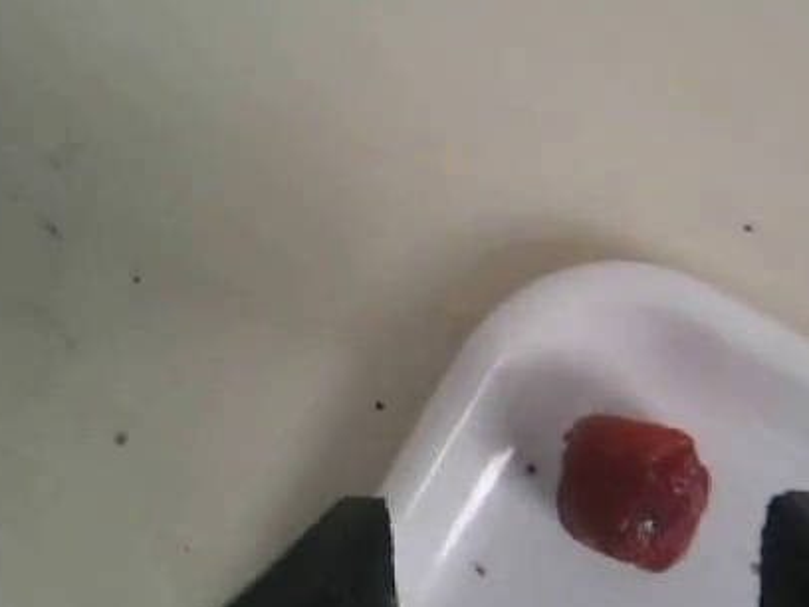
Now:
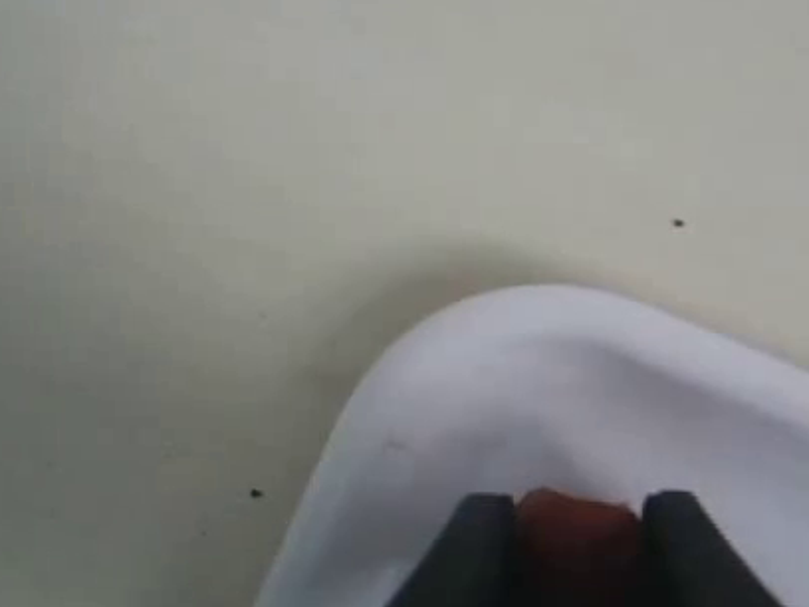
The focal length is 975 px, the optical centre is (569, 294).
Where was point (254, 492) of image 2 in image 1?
[378, 405]
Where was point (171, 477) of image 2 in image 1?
[309, 384]
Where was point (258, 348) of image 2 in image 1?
[390, 288]
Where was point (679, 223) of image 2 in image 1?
[748, 228]
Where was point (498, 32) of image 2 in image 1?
[610, 56]
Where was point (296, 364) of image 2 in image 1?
[420, 304]
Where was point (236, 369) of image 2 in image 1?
[370, 304]
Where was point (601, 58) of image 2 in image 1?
[692, 87]
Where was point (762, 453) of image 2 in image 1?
[789, 410]
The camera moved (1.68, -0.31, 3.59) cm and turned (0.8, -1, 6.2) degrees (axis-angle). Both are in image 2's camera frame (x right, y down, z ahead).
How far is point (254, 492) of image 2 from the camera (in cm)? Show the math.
Same point in image 1: (378, 405)
Lens distortion: small
Corrected for the turn = (378, 405) rotated by (-0.8, 1, -6.2) degrees = (409, 437)
Parallax in x = 409 - 254 = 155 px
Pixels from centre = 409 - 569 = -160 px
Depth = (focal length · move right - pixels from centre · move ahead) / parallax = (975 · 1.68 - (-160) · 3.59) / 155 = (1638 - (-574.4)) / 155 = 2212.4 / 155 = 14.3 cm
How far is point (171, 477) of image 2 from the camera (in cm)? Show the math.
Same point in image 1: (309, 384)
Lens distortion: small
Corrected for the turn = (309, 384) rotated by (-0.8, 1, -6.2) degrees = (339, 424)
Parallax in x = 339 - 171 = 168 px
Pixels from centre = 339 - 569 = -230 px
Depth = (focal length · move right - pixels from centre · move ahead) / parallax = (975 · 1.68 - (-230) · 3.59) / 168 = (1638 - (-825.7)) / 168 = 2463.7 / 168 = 14.7 cm
